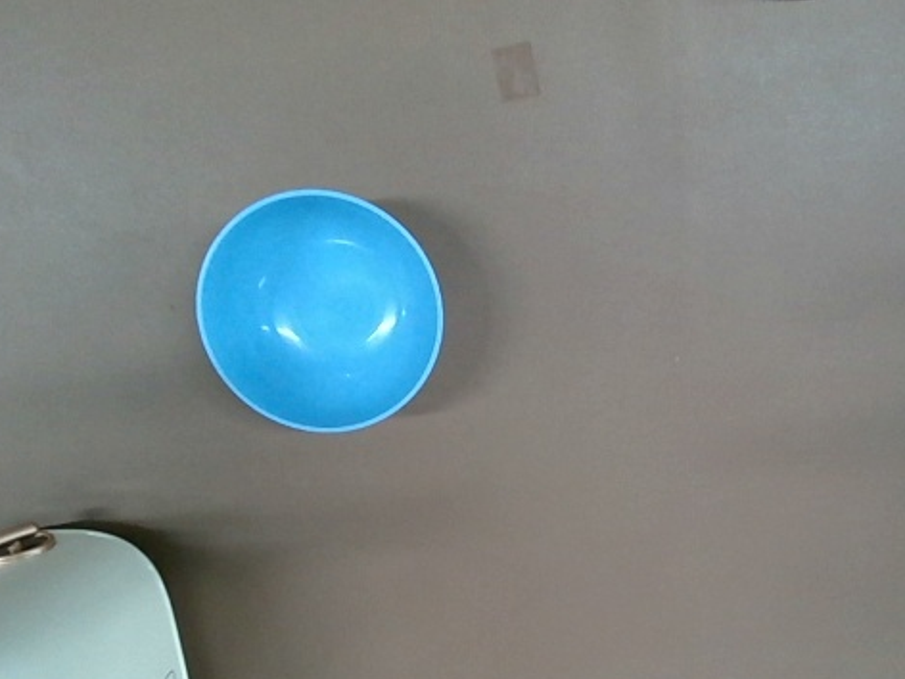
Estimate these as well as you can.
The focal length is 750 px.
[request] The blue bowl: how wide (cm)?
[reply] 13.3 cm
